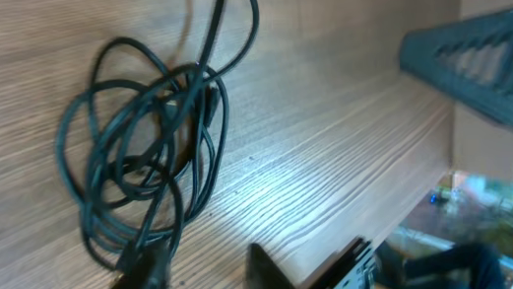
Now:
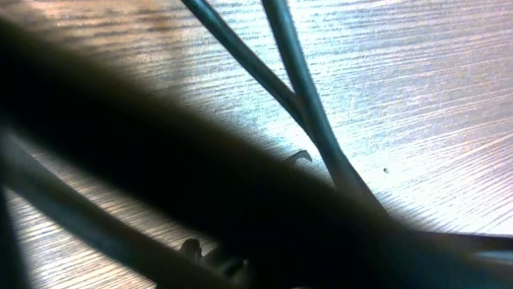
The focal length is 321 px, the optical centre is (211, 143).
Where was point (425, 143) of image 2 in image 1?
[272, 137]
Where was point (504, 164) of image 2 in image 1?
[345, 140]
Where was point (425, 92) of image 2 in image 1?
[256, 109]
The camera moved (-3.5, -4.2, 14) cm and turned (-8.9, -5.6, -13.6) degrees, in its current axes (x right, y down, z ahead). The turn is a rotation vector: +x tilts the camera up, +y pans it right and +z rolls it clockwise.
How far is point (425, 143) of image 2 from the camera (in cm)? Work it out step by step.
Same point in image 1: (272, 137)
Lens distortion: small
Without the rotation = (272, 137) rotated by (8.9, 5.6, 13.6) degrees = (312, 105)
Disparity in x = 312 − 425 = -113 px
Pixels from centre = 312 − 211 = 101 px
Depth = (focal length × move right − pixels from centre × move ahead) ÷ disparity = (321 × (-3.5) − 101 × 14) ÷ (-113) = (-1123.5 − 1414) ÷ (-113) = -2537.5 ÷ (-113) = 22.5 cm
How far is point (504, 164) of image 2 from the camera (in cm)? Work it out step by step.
Same point in image 1: (345, 140)
Lens distortion: small
Without the rotation = (345, 140) rotated by (8.9, 5.6, 13.6) degrees = (387, 126)
Disparity in x = 387 − 504 = -117 px
Pixels from centre = 387 − 211 = 176 px
Depth = (focal length × move right − pixels from centre × move ahead) ÷ disparity = (321 × (-3.5) − 176 × 14) ÷ (-117) = (-1123.5 − 2464) ÷ (-117) = -3587.5 ÷ (-117) = 30.7 cm
